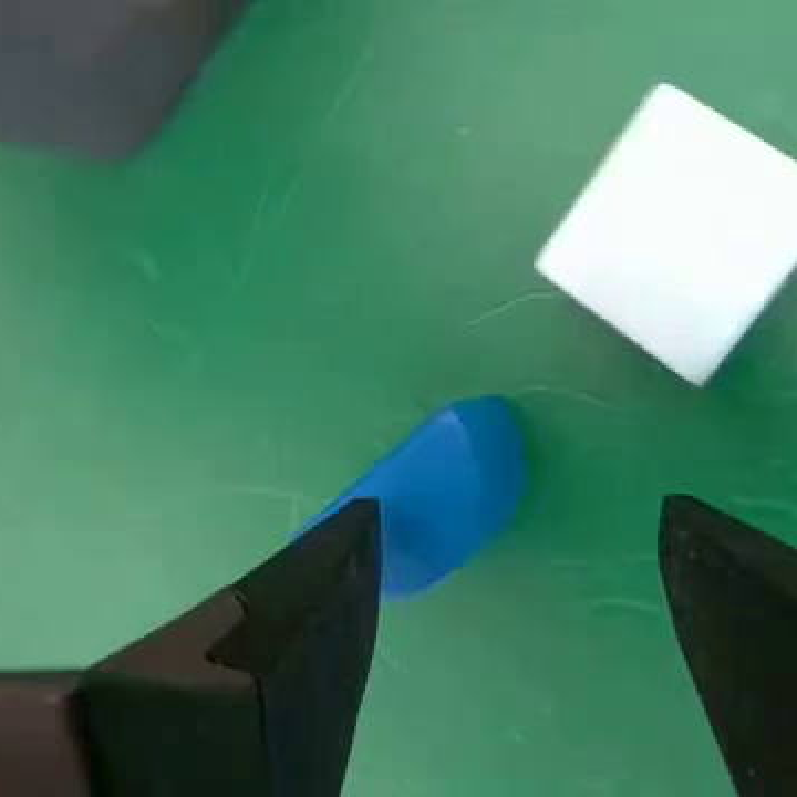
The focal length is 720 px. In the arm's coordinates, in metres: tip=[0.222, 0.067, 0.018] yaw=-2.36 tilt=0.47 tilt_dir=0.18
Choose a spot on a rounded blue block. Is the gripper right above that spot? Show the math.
Rounded blue block: at (432, 492)
Where the gripper would land: (560, 489)
Error right in the image ≈ -0.016 m
Error up in the image ≈ 0.002 m
Image right, in the arm's axes = (cos(yaw), sin(yaw)) = (cos(-2.36), sin(-2.36)) = (-0.710, -0.704)
Image up, in the arm's axes = (-sin(yaw), cos(yaw)) = (0.704, -0.710)
Move = error right × image right + error up × image up = -0.016 × (-0.710, -0.704) + 0.002 × (0.704, -0.710) = (0.013, 0.010) m
New position = tip + move = (0.222, 0.067) + (0.013, 0.010) = (0.235, 0.077) m
Distance to move = √(0.013² + 0.010²) = 0.016 m
Lined up (within 0.02 m)? 0.016 < 0.02, so yes
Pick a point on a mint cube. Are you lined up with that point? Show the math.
Mint cube: at (689, 229)
Where the gripper would land: (560, 489)
Error right in the image ≈ 0.023 m
Error up in the image ≈ 0.043 m
Image right, in the arm's axes = (cos(yaw), sin(yaw)) = (cos(-2.36), sin(-2.36)) = (-0.710, -0.704)
Image up, in the arm's axes = (-sin(yaw), cos(yaw)) = (0.704, -0.710)
Move = error right × image right + error up × image up = 0.023 × (-0.710, -0.704) + 0.043 × (0.704, -0.710) = (0.014, -0.047) m
New position = tip + move = (0.222, 0.067) + (0.014, -0.047) = (0.236, 0.020) m
Distance to move = √(0.014² + (-0.047)²) = 0.049 m
Lined up (within 0.02 m)? 0.049 ≥ 0.02, so no
